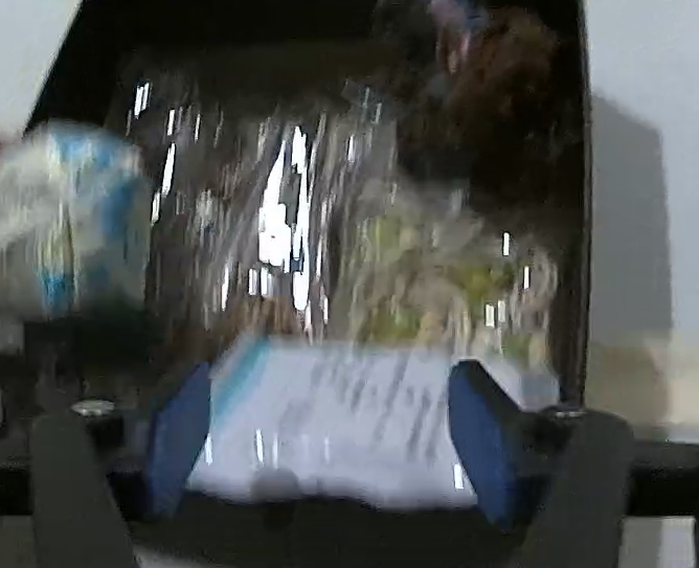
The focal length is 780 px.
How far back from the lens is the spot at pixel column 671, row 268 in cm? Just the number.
26.3

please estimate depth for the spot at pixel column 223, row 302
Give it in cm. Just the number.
27.2

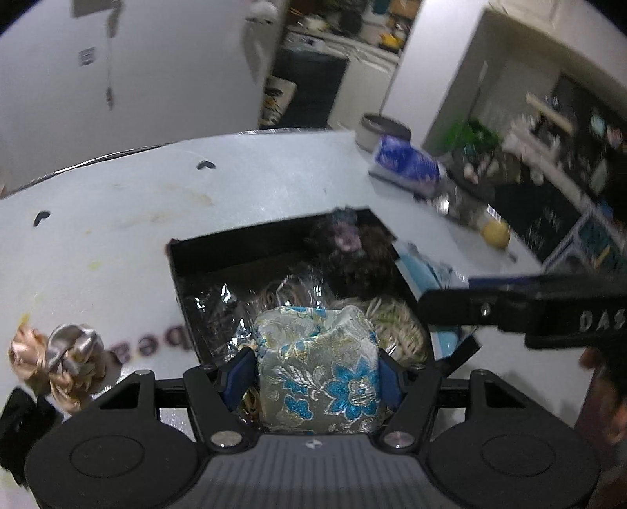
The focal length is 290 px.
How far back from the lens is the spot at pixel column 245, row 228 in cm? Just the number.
22.6

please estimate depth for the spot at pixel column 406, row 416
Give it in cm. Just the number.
6.9

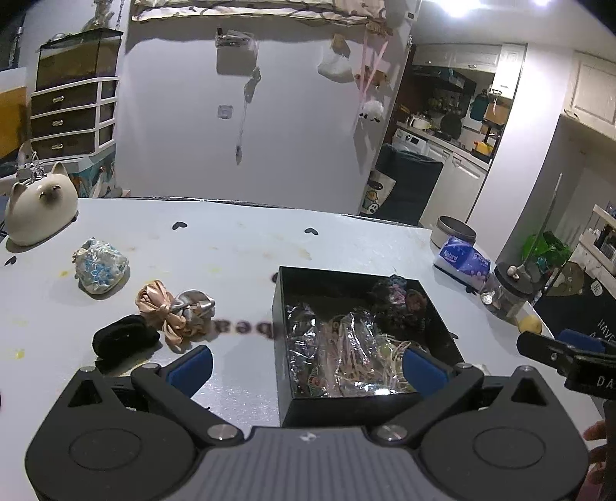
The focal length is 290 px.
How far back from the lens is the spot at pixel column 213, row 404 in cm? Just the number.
25.7

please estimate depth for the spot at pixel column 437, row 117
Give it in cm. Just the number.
264.7

